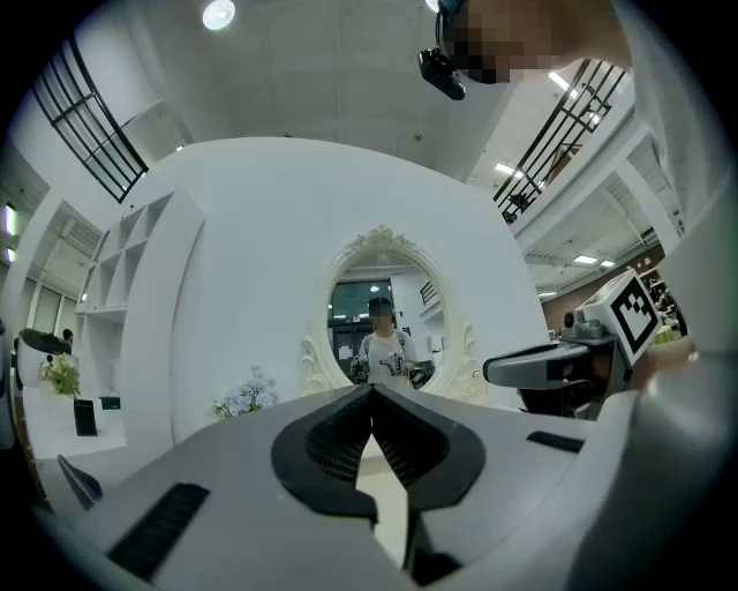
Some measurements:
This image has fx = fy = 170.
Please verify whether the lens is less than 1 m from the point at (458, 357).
yes
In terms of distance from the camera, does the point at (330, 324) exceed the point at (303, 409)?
yes
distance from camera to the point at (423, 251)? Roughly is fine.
~0.73 m
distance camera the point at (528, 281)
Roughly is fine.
~0.82 m
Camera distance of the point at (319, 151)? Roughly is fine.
~1.05 m
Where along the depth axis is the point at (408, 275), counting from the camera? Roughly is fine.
~0.73 m
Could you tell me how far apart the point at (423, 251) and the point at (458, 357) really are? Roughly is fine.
~0.46 m
